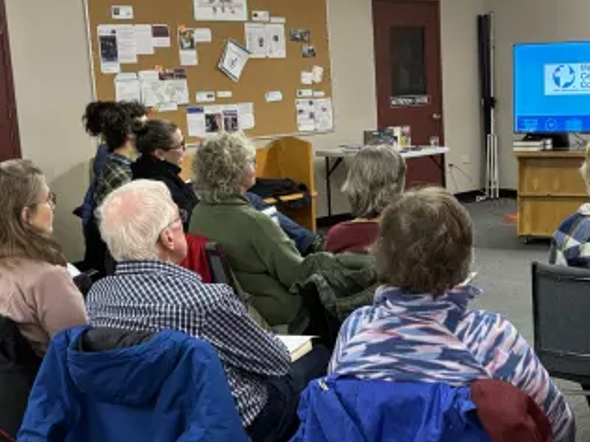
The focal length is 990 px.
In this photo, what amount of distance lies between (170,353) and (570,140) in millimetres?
5514

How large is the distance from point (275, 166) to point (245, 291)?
423 centimetres

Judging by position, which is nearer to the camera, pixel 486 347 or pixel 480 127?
pixel 486 347

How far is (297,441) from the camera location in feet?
5.68

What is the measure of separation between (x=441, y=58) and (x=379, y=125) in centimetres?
101

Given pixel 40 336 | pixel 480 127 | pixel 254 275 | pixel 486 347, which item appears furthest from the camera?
pixel 480 127

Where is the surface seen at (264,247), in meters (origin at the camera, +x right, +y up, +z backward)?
(-0.10, -0.08, -3.24)

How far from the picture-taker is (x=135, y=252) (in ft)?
7.16

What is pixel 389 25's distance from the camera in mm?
8526

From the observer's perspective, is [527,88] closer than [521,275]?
No

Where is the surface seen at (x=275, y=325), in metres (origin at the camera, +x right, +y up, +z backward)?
(-0.06, -0.34, -3.30)

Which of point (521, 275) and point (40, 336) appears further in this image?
point (521, 275)

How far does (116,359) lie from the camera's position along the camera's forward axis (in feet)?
6.18

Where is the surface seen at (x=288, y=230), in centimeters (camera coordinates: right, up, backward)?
(-2, -3, -358)

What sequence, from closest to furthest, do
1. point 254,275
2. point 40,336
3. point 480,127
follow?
point 40,336
point 254,275
point 480,127

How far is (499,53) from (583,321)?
7.08 m

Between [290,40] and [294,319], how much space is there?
489cm

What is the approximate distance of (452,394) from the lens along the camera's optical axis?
152 centimetres

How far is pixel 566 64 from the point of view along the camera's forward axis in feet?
23.3

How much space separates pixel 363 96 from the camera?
840 cm

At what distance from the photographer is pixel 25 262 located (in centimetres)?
263

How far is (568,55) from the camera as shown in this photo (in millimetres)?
7078

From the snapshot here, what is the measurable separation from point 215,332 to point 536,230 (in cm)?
515
